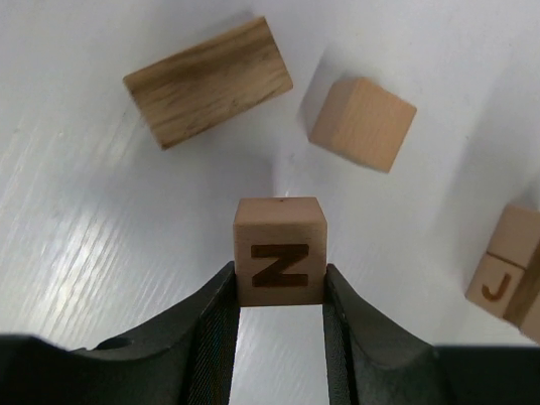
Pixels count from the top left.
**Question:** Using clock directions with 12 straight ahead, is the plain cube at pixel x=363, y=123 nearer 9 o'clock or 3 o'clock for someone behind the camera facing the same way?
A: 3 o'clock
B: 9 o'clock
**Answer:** A

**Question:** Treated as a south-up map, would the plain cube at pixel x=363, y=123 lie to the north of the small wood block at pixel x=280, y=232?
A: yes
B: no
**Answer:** B

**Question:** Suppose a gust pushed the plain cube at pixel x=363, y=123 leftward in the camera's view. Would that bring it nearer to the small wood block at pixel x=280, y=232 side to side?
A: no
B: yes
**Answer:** B

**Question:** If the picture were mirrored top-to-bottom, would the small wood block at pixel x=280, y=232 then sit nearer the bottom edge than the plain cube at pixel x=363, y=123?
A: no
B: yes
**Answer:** A

